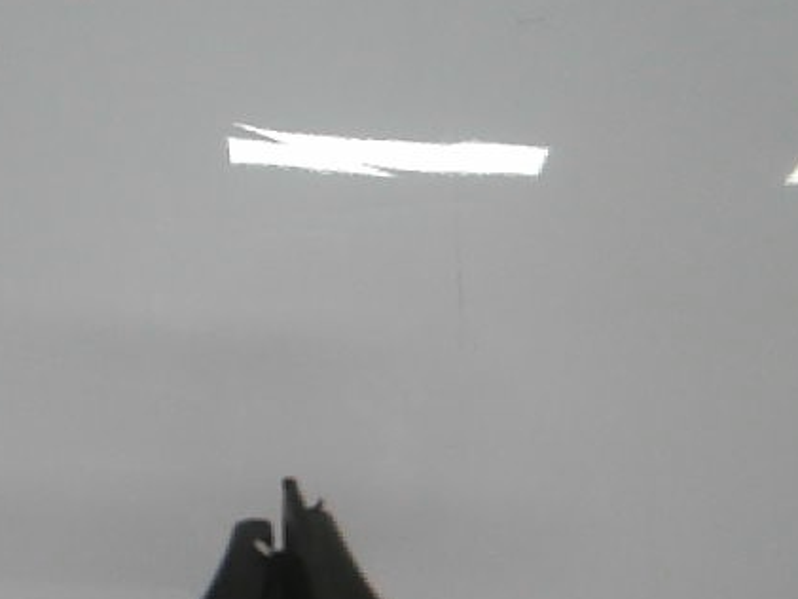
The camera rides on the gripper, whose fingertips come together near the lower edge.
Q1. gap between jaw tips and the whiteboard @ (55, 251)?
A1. 25.7 cm

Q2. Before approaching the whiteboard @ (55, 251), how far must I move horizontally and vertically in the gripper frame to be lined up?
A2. left: 8.5 cm and down: 2.4 cm

